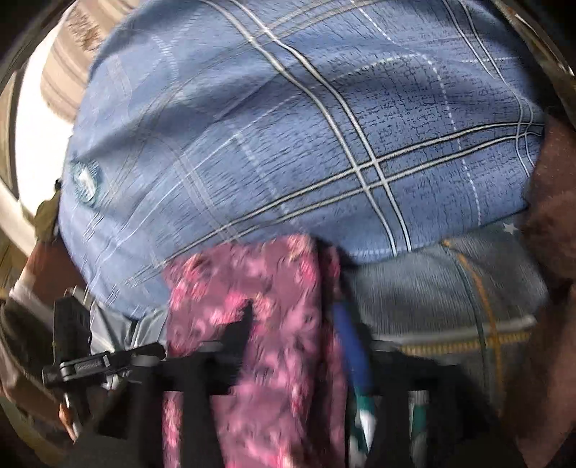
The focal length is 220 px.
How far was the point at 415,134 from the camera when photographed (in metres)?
0.13

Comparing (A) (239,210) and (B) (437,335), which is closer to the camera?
(B) (437,335)

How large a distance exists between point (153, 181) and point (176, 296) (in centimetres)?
14.2

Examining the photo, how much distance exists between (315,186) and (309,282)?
0.252ft

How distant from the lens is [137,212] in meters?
0.25

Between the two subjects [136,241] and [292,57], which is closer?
[292,57]

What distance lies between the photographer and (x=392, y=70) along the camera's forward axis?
104 mm

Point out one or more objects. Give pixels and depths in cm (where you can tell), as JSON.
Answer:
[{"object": "big blue plaid pillow", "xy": [288, 136], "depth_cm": 15.6}, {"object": "striped beige curtain", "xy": [68, 58]}]

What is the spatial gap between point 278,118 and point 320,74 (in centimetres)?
4.7

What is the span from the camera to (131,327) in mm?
489

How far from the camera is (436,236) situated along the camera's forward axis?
0.16 metres

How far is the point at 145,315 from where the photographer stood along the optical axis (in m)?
0.45

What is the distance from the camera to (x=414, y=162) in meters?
0.14

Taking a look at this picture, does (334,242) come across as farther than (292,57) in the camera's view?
Yes

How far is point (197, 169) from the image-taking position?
19.3 cm

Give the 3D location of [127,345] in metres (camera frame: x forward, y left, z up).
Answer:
(0.453, 0.457, -0.283)

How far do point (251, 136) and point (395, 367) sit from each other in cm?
17.9

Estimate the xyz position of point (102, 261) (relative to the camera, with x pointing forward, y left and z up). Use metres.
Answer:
(0.388, 0.450, -0.040)
